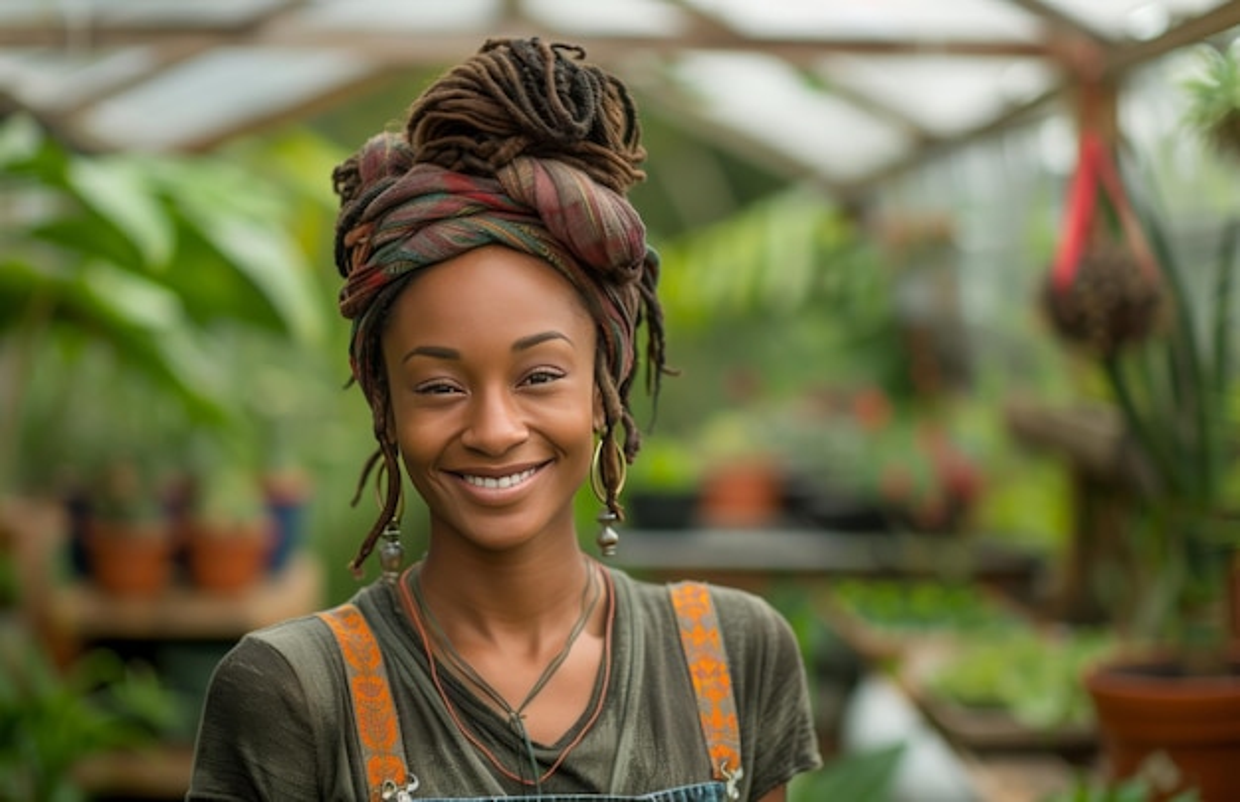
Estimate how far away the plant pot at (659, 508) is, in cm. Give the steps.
Edge pixels: (627, 508), (698, 510)
Actual size ≈ 24.7 cm
Size in the image = √((698 − 627)² + (510 − 508)²) = 71 px
Focal length ≈ 1740 px
Depth = focal length × actual size ÷ size in the image = 1740 × 24.7 ÷ 71 = 605.3 cm
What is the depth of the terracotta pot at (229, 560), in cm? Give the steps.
Edge pixels: (189, 543), (269, 543)
Actual size ≈ 18.8 cm
Size in the image = 269 − 189 = 80 px
Depth = focal length × actual size ÷ size in the image = 1740 × 18.8 ÷ 80 = 408.9 cm
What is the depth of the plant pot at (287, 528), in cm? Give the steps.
Edge pixels: (276, 471), (280, 572)
Actual size ≈ 25.2 cm
Size in the image = √((280 − 276)² + (572 − 471)²) = 101 px
Depth = focal length × actual size ÷ size in the image = 1740 × 25.2 ÷ 101 = 434.1 cm
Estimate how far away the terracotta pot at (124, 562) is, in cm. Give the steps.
Edge pixels: (90, 552), (171, 552)
Actual size ≈ 19.1 cm
Size in the image = 171 − 90 = 81 px
Depth = focal length × actual size ÷ size in the image = 1740 × 19.1 ÷ 81 = 410.3 cm
